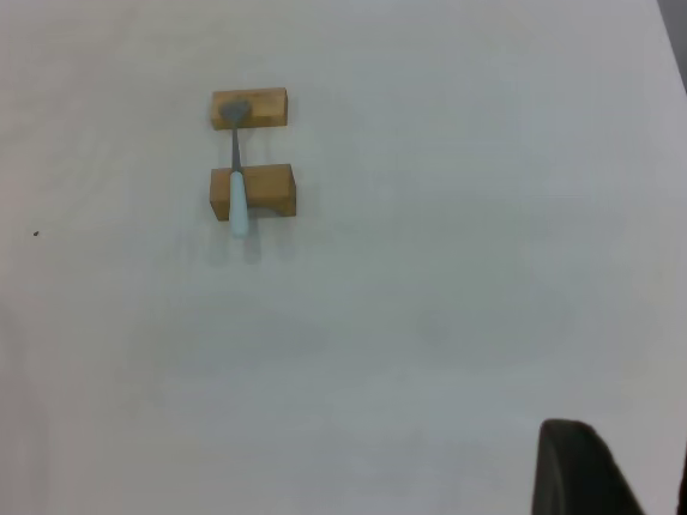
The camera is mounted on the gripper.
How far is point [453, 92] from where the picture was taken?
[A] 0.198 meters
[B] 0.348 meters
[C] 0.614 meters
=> C
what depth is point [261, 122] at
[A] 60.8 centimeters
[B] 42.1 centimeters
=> A
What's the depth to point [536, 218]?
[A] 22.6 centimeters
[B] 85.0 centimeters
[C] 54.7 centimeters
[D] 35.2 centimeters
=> C
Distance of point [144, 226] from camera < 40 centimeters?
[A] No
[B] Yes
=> A
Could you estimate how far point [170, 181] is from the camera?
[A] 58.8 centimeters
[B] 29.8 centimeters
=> A
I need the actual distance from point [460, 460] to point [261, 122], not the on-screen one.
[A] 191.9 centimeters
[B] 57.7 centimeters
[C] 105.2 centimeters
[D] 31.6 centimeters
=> D
